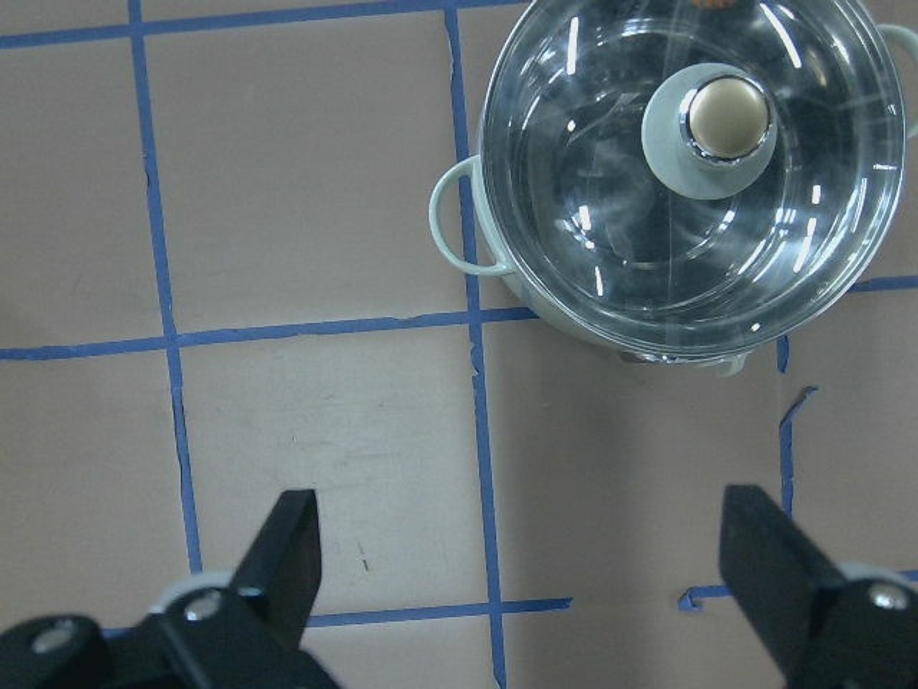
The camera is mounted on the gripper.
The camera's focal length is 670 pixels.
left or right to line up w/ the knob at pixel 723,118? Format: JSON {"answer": "right"}
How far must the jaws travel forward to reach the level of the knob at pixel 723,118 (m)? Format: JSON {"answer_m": 0.183}
